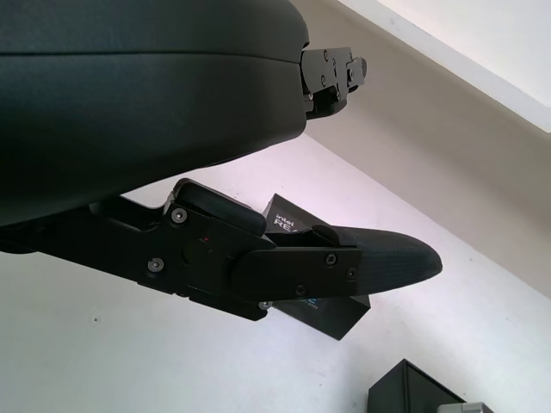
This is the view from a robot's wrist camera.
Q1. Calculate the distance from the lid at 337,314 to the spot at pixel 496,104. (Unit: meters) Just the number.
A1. 0.417

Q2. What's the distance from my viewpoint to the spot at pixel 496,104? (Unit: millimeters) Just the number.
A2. 461

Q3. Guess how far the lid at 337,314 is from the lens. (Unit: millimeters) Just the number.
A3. 215

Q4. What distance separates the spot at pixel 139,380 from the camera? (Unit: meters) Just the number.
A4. 0.147

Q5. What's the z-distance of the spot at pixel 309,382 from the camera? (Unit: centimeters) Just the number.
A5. 18.8

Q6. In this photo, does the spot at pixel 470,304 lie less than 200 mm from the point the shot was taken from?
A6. No.

